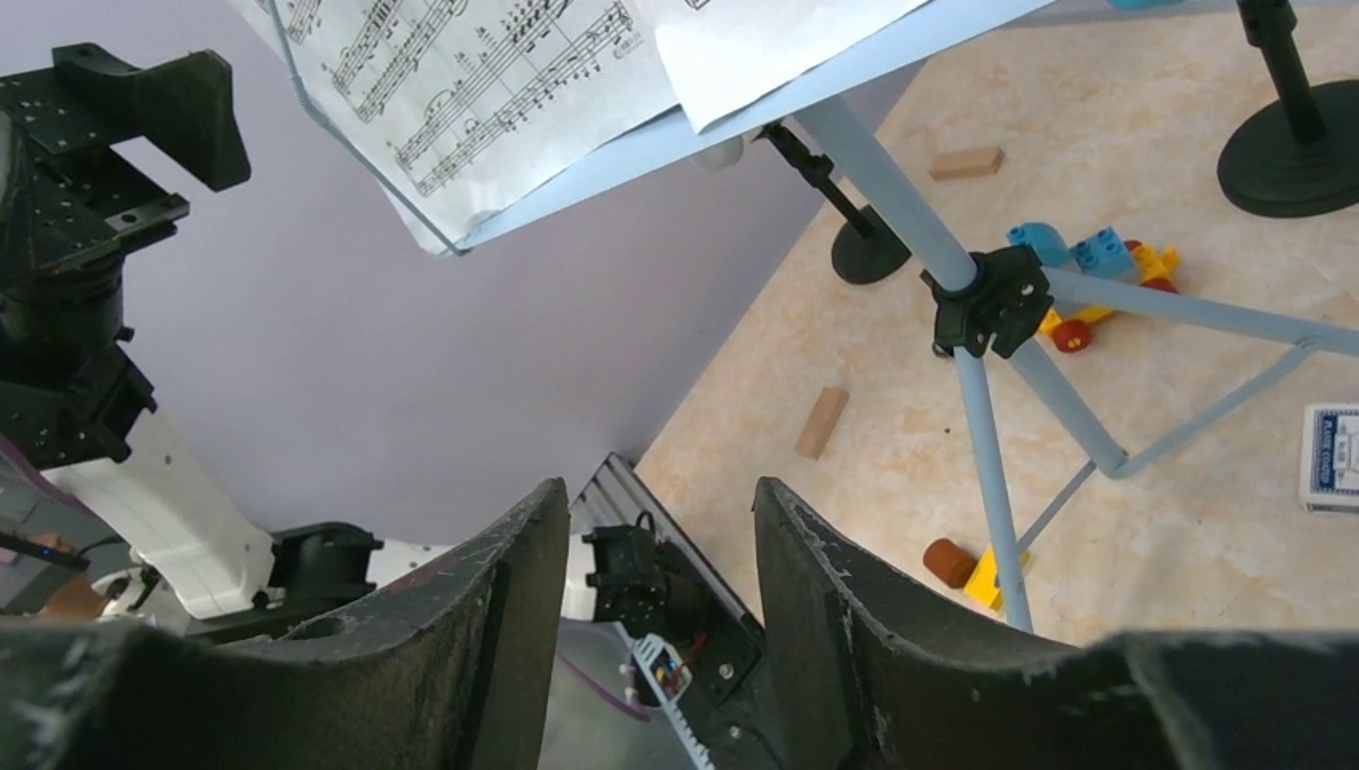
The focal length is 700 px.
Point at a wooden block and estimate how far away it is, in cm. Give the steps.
Position in the image: (822, 417)
Endpoints: (805, 456), (838, 386)
Size in pixels = sqrt((838 - 805)^2 + (456 - 386)^2) = 77 px
Real size: about 8.1 cm
Distance from the camera = focal length * real size / size in pixels = 700 * 8.1 / 77 = 73.6 cm
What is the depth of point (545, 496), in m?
0.126
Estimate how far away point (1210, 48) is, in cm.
61.1
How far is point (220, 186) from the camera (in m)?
0.349
